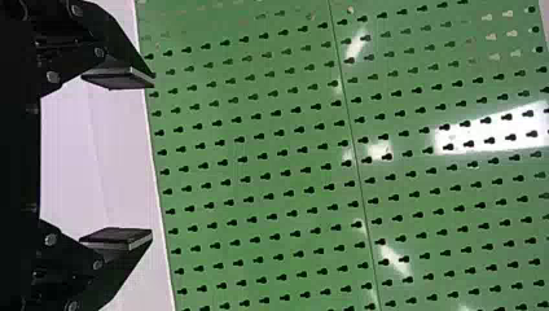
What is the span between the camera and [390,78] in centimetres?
68.2

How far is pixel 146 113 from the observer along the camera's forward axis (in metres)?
0.70

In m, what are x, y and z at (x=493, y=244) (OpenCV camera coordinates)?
(0.526, 0.207, 0.661)

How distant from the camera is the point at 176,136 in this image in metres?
0.70

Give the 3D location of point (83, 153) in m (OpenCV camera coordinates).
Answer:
(-0.330, -0.007, 0.481)

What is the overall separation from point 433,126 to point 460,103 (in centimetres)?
9.1

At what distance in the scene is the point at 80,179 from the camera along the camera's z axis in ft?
1.55

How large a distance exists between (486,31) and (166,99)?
806mm

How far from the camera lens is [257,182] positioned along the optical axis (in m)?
0.69

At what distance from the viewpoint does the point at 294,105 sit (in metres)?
0.69

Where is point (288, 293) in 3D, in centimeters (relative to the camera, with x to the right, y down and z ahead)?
(3.5, 33.0, 67.6)

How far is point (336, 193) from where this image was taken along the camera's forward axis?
26.70 inches

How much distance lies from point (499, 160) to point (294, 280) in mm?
572

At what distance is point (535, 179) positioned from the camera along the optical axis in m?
0.66

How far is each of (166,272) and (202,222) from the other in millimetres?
149

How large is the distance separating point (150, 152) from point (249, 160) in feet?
0.81

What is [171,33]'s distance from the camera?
28.00 inches

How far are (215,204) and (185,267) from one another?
17.4cm
